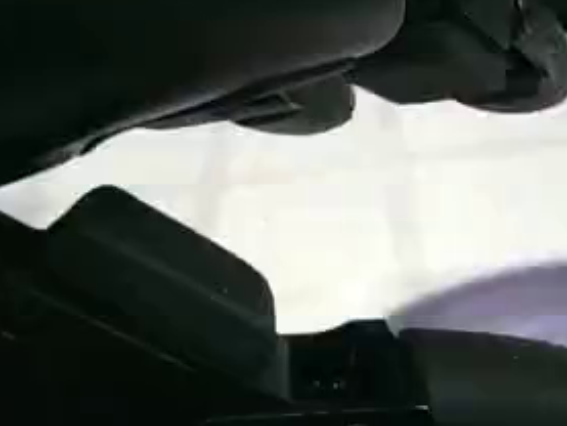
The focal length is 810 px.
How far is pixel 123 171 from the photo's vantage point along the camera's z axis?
418 millimetres

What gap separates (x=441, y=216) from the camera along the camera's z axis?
0.337 metres

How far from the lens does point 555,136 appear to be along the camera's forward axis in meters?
0.371

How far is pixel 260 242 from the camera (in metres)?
0.346

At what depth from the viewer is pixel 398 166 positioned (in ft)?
1.228

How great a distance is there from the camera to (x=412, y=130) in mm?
400

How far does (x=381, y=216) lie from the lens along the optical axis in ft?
1.134

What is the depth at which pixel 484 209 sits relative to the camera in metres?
0.334
